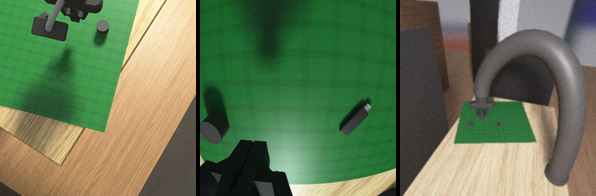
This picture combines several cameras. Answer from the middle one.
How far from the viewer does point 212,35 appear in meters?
0.091

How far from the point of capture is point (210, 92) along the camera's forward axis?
0.370ft

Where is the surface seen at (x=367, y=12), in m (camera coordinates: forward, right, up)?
(0.086, 0.064, 0.078)

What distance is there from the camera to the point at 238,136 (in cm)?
13.4

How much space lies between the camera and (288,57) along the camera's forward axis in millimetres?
103

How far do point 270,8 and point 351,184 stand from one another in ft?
0.936

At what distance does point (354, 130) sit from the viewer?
0.436ft

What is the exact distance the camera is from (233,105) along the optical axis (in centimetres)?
11.9

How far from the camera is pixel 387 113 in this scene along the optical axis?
4.97 inches

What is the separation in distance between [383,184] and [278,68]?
0.330 meters

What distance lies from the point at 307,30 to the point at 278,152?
0.134m

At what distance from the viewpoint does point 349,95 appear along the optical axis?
0.117m

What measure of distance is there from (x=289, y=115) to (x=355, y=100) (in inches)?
2.66

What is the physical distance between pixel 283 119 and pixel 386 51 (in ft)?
0.415

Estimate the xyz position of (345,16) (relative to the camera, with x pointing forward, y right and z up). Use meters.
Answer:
(0.089, 0.041, 0.071)

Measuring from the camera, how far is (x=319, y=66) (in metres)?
0.106

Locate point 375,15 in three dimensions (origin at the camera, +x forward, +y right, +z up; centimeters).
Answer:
(8.7, 7.3, 7.8)
